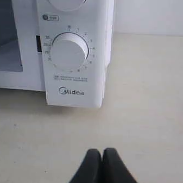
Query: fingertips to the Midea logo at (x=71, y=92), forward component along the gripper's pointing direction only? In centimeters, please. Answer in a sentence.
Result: Moving straight along its axis, the tool tip reaches the level of the Midea logo at (x=71, y=92) after 24.8 centimeters.
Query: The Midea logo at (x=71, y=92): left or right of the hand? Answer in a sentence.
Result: To bring the tool in line with the Midea logo at (x=71, y=92), nudge it left.
